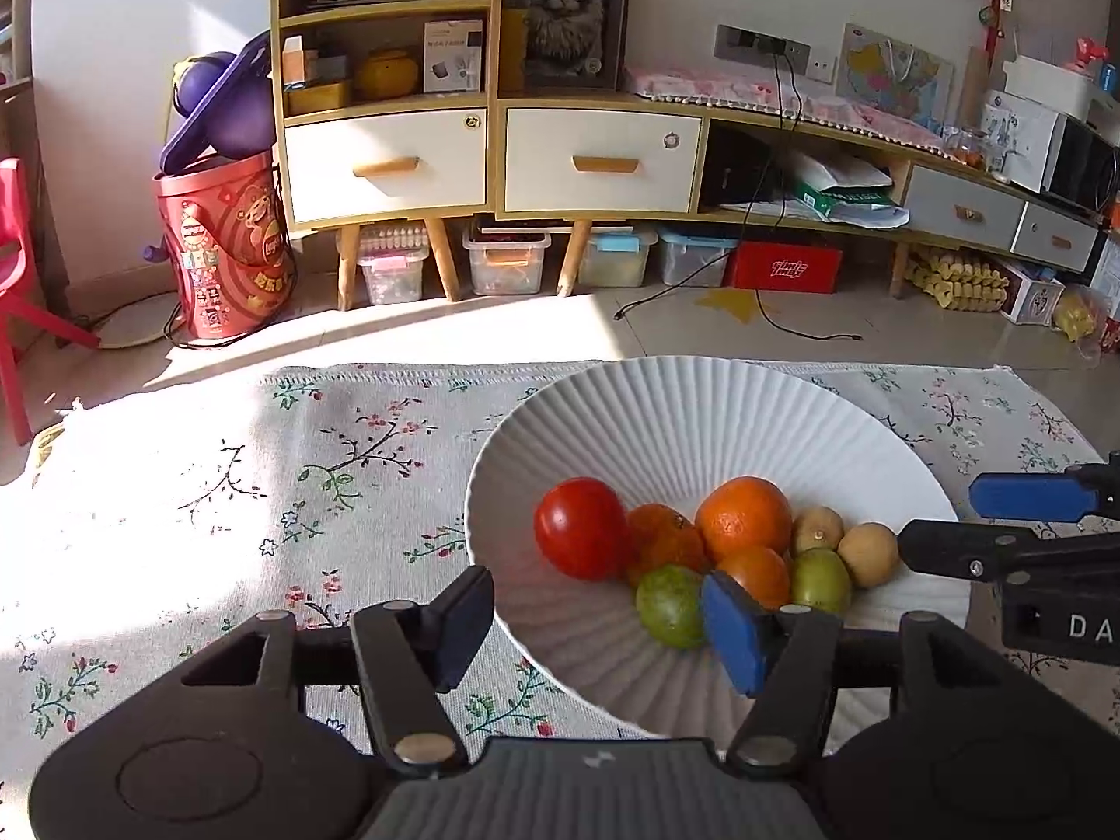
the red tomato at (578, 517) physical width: 0.032 m.
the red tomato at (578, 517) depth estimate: 0.197 m.
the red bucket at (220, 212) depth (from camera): 0.822 m.
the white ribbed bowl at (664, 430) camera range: 0.284 m.
